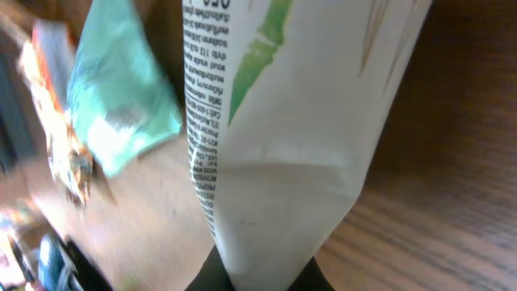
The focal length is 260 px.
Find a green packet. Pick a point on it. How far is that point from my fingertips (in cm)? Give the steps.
Where the fingertips would meet: pixel (255, 240), depth ~ 9.5 cm
Green packet: pixel (124, 110), depth ~ 12.6 cm
Ahead = object depth - fingertip depth = 12.6 - 9.5 = 3.1 cm
Right of the fingertips ~ -6.3 cm
Down from the fingertips ~ -5.1 cm
Total distance = sqrt(ahead**2 + right**2 + down**2) = sqrt(3.1**2 + (-6.3)**2 + (-5.1)**2) = 8.7 cm
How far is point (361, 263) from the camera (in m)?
0.105
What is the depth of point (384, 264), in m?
0.099
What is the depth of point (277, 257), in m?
0.068
